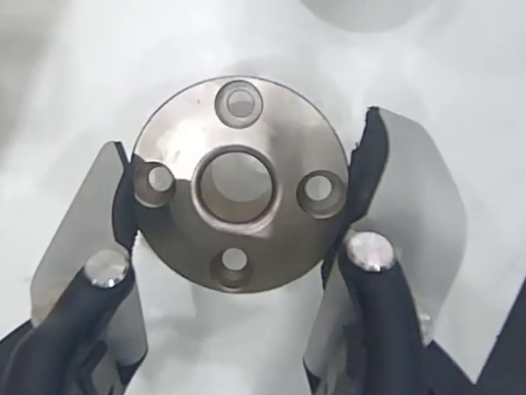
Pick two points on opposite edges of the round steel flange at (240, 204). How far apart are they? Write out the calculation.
Real size ≈ 5.3 cm
Edges: (240, 77), (240, 292)
Size in pixels = 292 - 77 = 215 px
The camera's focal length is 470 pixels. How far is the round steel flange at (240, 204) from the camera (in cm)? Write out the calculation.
Distance from the camera = focal length * real size / size in pixels = 470 * 5.3 / 215 = 11.6 cm
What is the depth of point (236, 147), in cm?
11.3
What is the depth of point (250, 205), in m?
0.113
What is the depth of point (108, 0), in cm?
15.2
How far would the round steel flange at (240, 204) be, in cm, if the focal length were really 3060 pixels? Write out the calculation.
Distance from the camera = focal length * real size / size in pixels = 3060 * 5.3 / 215 = 75.4 cm
